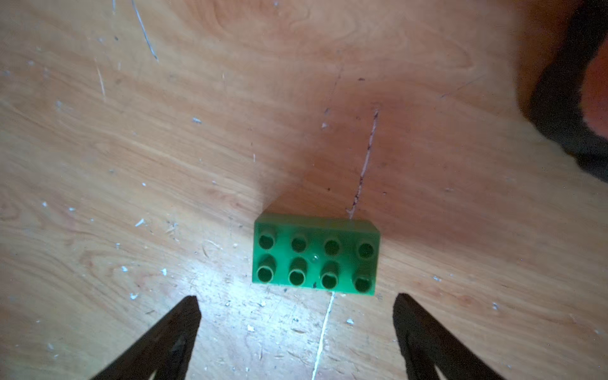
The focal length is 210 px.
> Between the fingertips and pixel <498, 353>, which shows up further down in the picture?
Pixel <498, 353> is further down in the picture.
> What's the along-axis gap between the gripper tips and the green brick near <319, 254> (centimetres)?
Close to 2.0 cm.
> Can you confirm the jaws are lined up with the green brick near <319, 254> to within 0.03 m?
yes
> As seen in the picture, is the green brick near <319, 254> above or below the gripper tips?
In the picture, the green brick near <319, 254> is above the gripper tips.
